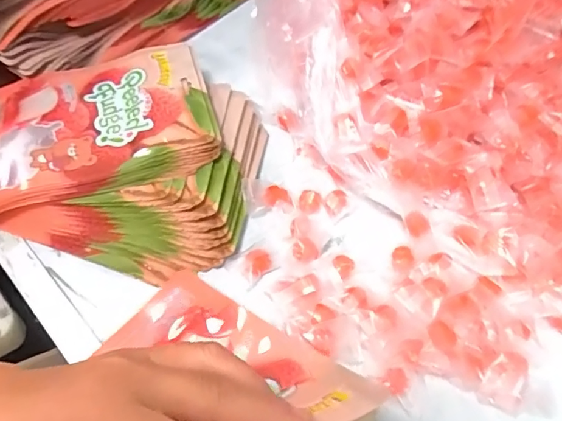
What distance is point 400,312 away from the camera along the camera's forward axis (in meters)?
0.357

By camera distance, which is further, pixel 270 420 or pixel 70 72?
pixel 70 72

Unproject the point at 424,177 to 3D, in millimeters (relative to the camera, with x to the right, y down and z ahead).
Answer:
(123, -28, 406)

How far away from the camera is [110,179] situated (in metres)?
0.390

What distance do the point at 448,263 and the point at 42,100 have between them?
38.4cm

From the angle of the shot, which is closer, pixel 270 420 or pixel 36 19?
pixel 270 420

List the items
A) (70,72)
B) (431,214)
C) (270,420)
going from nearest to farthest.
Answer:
(270,420)
(431,214)
(70,72)

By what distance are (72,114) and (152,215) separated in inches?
5.29

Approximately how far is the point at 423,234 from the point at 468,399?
0.418 ft

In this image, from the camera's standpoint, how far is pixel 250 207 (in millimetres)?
419

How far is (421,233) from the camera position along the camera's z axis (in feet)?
1.288

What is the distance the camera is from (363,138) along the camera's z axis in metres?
0.416

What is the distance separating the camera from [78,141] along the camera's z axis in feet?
1.365

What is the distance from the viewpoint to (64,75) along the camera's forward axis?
0.471m

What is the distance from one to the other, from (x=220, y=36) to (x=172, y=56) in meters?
0.121

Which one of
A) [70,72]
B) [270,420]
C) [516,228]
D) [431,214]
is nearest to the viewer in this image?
[270,420]

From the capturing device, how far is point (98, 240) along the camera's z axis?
392mm

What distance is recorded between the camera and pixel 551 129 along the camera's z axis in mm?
398

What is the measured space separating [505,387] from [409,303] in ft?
0.272

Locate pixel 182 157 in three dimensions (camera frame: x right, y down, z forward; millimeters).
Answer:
(-82, -44, 397)

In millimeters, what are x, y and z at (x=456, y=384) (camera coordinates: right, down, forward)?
(128, 127, 348)

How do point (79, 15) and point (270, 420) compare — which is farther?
point (79, 15)

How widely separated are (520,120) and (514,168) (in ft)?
0.135
